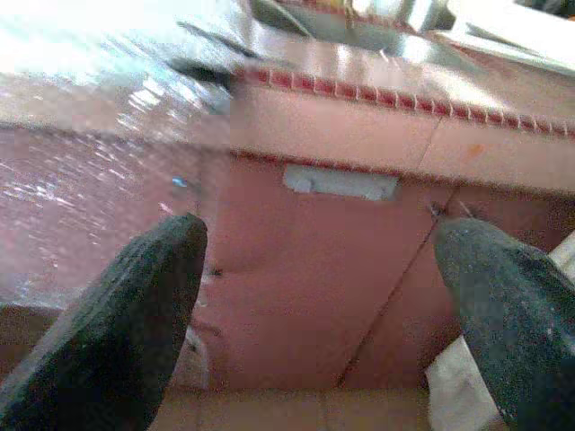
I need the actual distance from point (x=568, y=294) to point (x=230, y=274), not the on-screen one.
approximately 41.6 cm

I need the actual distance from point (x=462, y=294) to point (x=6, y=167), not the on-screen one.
approximately 37.5 cm

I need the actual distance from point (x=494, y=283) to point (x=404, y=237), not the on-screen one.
approximately 38.6 cm

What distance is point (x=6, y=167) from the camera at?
approximately 31.8 cm

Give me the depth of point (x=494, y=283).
approximately 7.4 cm

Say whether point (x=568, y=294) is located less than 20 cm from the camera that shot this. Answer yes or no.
yes

